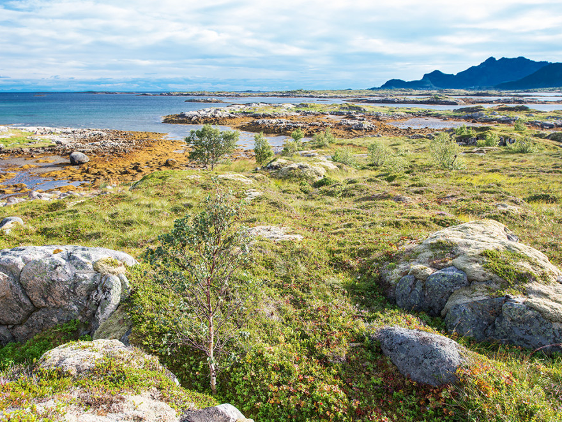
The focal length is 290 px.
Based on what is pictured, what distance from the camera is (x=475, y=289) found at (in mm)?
10298

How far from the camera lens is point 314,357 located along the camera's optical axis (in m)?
8.92

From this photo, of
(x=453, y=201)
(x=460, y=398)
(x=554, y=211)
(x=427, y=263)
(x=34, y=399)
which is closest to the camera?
(x=34, y=399)

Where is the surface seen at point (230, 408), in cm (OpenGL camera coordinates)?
(-118, -449, -643)

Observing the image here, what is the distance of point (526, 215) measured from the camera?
60.0ft

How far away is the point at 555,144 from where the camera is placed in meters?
59.8

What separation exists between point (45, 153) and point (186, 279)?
7582 centimetres

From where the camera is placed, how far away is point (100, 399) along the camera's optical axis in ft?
17.9

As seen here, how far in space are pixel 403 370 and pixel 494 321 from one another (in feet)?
12.1

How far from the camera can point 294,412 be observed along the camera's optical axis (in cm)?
735

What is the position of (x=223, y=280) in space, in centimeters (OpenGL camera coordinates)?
(-159, -189, -768)

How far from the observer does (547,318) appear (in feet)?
29.7

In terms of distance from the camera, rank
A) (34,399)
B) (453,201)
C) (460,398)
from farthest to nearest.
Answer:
1. (453,201)
2. (460,398)
3. (34,399)

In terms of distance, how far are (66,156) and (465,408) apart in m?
75.8

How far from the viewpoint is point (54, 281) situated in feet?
32.6

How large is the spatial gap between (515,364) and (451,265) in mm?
3948

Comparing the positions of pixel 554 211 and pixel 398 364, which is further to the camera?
pixel 554 211

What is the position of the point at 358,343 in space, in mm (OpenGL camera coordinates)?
(2500, -4320, -9512)

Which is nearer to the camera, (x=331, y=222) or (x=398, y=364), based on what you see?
(x=398, y=364)

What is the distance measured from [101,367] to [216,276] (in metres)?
3.33

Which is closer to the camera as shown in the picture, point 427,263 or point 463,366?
point 463,366

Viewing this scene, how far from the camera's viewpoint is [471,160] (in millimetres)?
44927

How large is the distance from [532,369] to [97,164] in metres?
65.1
